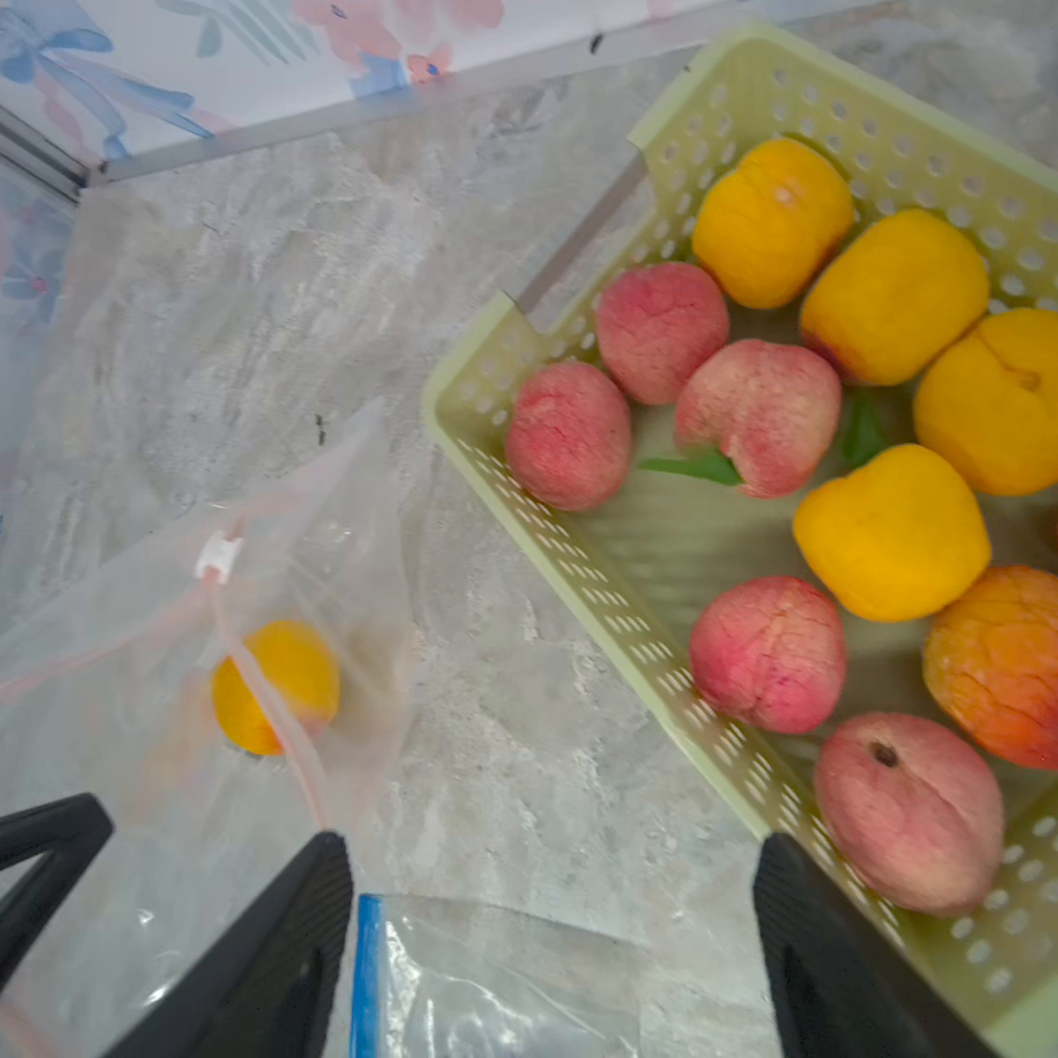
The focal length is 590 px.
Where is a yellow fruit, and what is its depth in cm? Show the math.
Position in the image: (774, 218)
Edge pixels: (719, 179), (822, 266)
Size in the image = √((822 − 719)² + (266 − 179)²) = 135 px
Actual size ≈ 6.0 cm
Depth = focal length × actual size / size in the image = 590 × 6.0 / 135 = 26.2 cm
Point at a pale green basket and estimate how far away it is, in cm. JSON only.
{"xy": [1056, 945], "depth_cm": 17.1}
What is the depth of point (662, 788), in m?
0.29
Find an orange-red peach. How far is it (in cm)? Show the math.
Position in the image: (569, 435)
Edge pixels: (512, 421), (630, 450)
Size in the image = √((630 − 512)² + (450 − 421)²) = 122 px
Actual size ≈ 5.9 cm
Depth = focal length × actual size / size in the image = 590 × 5.9 / 122 = 28.5 cm
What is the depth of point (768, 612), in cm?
23.8
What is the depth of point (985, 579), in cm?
22.8
